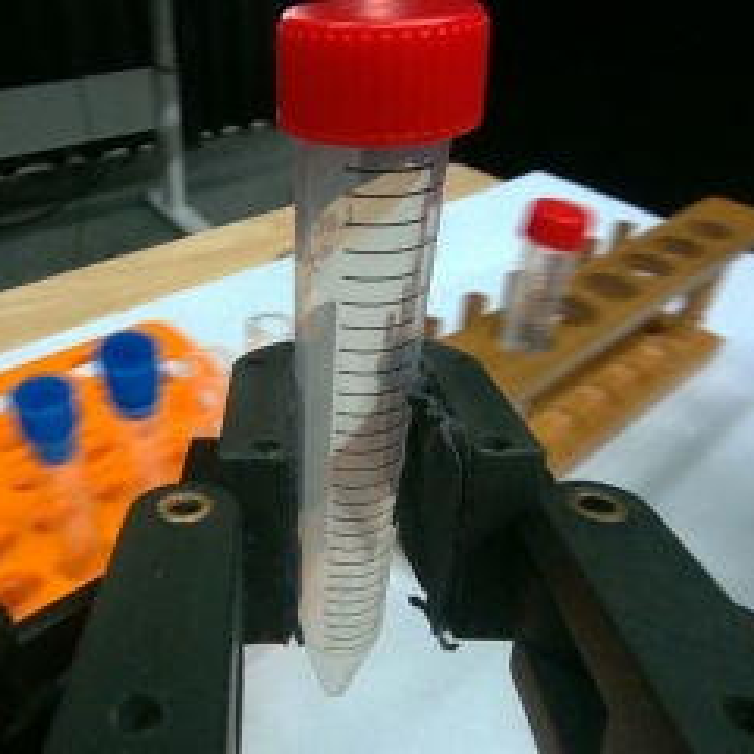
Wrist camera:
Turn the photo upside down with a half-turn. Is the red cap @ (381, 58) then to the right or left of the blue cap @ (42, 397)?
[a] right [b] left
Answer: b
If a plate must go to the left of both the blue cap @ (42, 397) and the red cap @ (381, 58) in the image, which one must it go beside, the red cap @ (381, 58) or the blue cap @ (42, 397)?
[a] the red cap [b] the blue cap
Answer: b
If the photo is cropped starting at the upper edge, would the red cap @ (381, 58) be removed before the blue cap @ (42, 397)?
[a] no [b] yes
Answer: b
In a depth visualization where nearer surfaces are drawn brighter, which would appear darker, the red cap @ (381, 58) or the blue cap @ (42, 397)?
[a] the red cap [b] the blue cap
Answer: b
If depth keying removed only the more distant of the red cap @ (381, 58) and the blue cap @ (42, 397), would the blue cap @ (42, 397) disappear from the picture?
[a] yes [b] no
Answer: a
